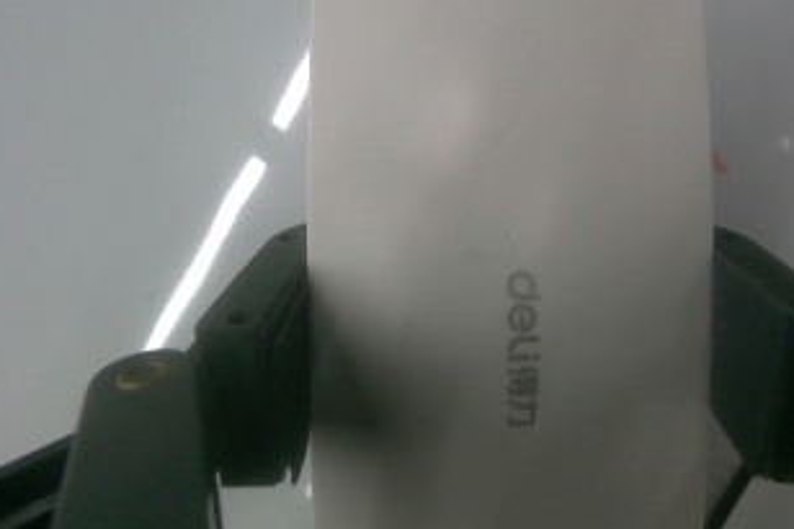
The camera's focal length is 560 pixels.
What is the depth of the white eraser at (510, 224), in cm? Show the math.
Physical span ~ 5.9 cm
Edge pixels: (308, 224), (712, 224)
Apparent span = 712 - 308 = 404 px
Depth = focal length * physical span / apparent span = 560 * 5.9 / 404 = 8.2 cm
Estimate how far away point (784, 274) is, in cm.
7.6
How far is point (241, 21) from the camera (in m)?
0.162
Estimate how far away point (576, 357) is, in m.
0.080
